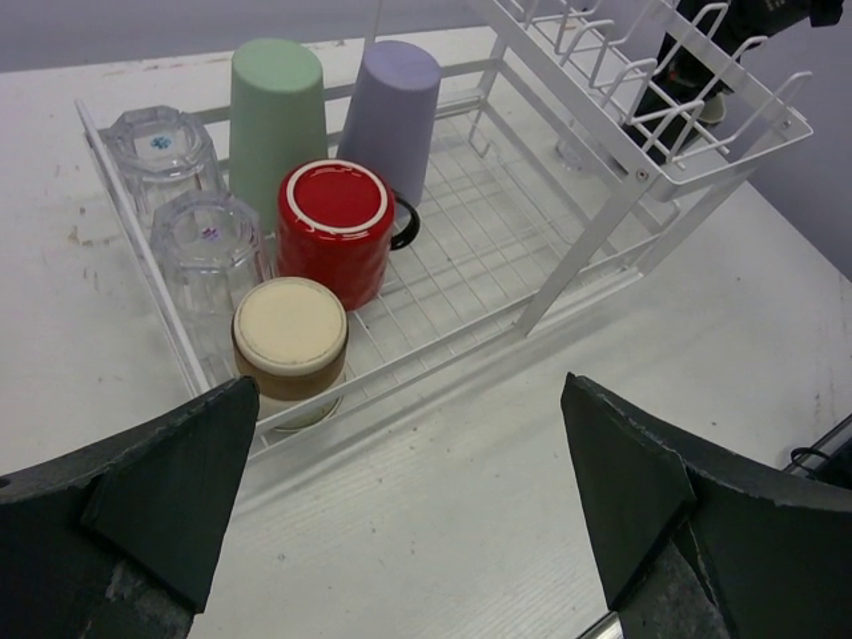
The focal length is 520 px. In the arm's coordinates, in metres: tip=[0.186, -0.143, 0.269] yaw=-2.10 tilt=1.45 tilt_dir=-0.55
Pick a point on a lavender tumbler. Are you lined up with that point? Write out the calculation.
Lavender tumbler: at (389, 125)
Spot straight below the gripper: (338, 568)
Offset right in the image ≈ -0.002 m
Offset up in the image ≈ 0.285 m
Image right, in the arm's axes = (cos(yaw), sin(yaw)) = (cos(-2.10), sin(-2.10)) = (-0.505, -0.863)
Image up, in the arm's axes = (-sin(yaw), cos(yaw)) = (0.863, -0.505)
Move = offset right × image right + offset up × image up = -0.002 × (-0.505, -0.863) + 0.285 × (0.863, -0.505) = (0.247, -0.142) m
Target = tip + move = (0.186, -0.143) + (0.247, -0.142) = (0.433, -0.285) m
Length of the move = √(0.247² + (-0.142)²) = 0.285 m
Lined up (within 0.02 m)? 0.285 ≥ 0.02, so no
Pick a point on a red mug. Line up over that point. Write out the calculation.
Red mug: at (336, 205)
Spot straight below the gripper: (338, 568)
Offset right in the image ≈ -0.032 m
Offset up in the image ≈ 0.206 m
Image right, in the arm's axes = (cos(yaw), sin(yaw)) = (cos(-2.10), sin(-2.10)) = (-0.505, -0.863)
Image up, in the arm's axes = (-sin(yaw), cos(yaw)) = (0.863, -0.505)
Move = offset right × image right + offset up × image up = -0.032 × (-0.505, -0.863) + 0.206 × (0.863, -0.505) = (0.194, -0.076) m
Target = tip + move = (0.186, -0.143) + (0.194, -0.076) = (0.380, -0.219) m
Length of the move = √(0.194² + (-0.076)²) = 0.208 m
Lined up to begin with (within 0.02 m)? 0.208 ≥ 0.02, so no
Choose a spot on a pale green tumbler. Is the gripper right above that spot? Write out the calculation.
Pale green tumbler: at (276, 73)
Spot straight below the gripper: (338, 568)
Offset right in the image ≈ -0.084 m
Offset up in the image ≈ 0.272 m
Image right, in the arm's axes = (cos(yaw), sin(yaw)) = (cos(-2.10), sin(-2.10)) = (-0.505, -0.863)
Image up, in the arm's axes = (-sin(yaw), cos(yaw)) = (0.863, -0.505)
Move = offset right × image right + offset up × image up = -0.084 × (-0.505, -0.863) + 0.272 × (0.863, -0.505) = (0.277, -0.065) m
Target = tip + move = (0.186, -0.143) + (0.277, -0.065) = (0.463, -0.208) m
Length of the move = √(0.277² + (-0.065)²) = 0.285 m
Lined up (within 0.02 m)? 0.285 ≥ 0.02, so no
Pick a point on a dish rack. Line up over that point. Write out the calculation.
Dish rack: at (525, 233)
Spot straight below the gripper: (338, 568)
Offset right in the image ≈ 0.166 m
Offset up in the image ≈ 0.339 m
Image right, in the arm's axes = (cos(yaw), sin(yaw)) = (cos(-2.10), sin(-2.10)) = (-0.505, -0.863)
Image up, in the arm's axes = (-sin(yaw), cos(yaw)) = (0.863, -0.505)
Move = offset right × image right + offset up × image up = 0.166 × (-0.505, -0.863) + 0.339 × (0.863, -0.505) = (0.209, -0.314) m
Target = tip + move = (0.186, -0.143) + (0.209, -0.314) = (0.395, -0.457) m
Length of the move = √(0.209² + (-0.314)²) = 0.377 m
Lined up to begin with (within 0.02 m)? 0.377 ≥ 0.02, so no
